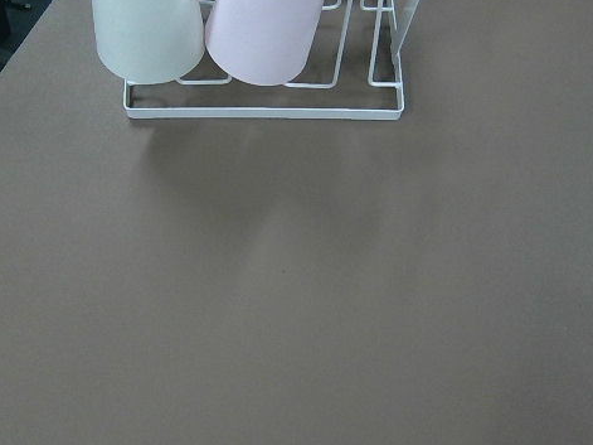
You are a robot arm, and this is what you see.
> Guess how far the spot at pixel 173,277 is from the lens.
43.1 centimetres
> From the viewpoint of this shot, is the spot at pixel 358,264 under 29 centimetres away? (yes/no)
no
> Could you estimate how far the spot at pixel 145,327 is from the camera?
41.8 centimetres
